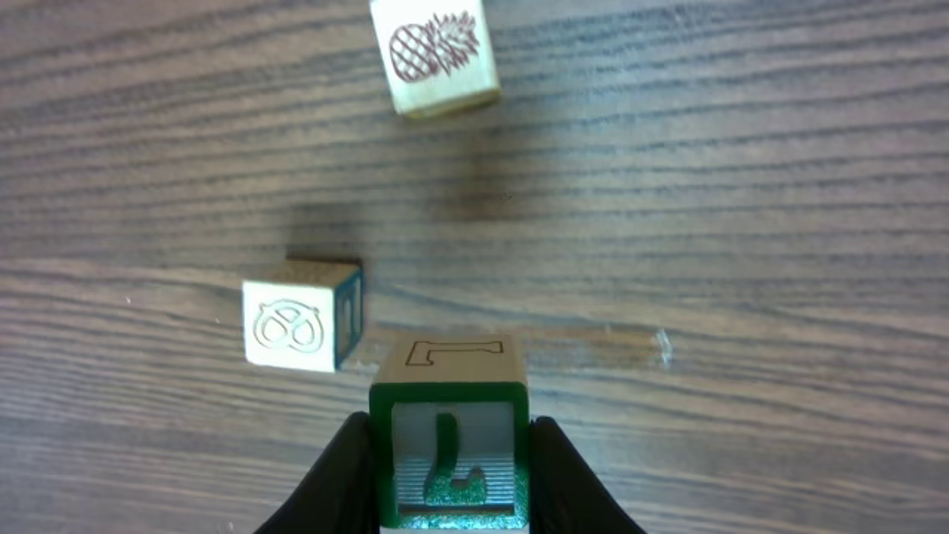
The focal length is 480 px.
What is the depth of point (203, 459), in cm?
20.6
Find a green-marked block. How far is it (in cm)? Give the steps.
Pixel: (450, 416)
Endpoints: (374, 432), (527, 432)
Span in pixels = 527 - 374 = 153 px
Physical span ~ 2.6 cm
Depth = focal length * physical span / span in pixels = 480 * 2.6 / 153 = 8.2 cm
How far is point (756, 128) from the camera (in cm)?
15.5
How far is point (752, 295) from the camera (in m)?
0.168
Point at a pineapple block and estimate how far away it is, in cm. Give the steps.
Pixel: (433, 37)
Endpoints: (384, 62), (488, 39)
Span in pixels = sqrt((488 - 384)**2 + (62 - 39)**2) = 107 px
Physical span ~ 2.9 cm
Depth = focal length * physical span / span in pixels = 480 * 2.9 / 107 = 13.0 cm
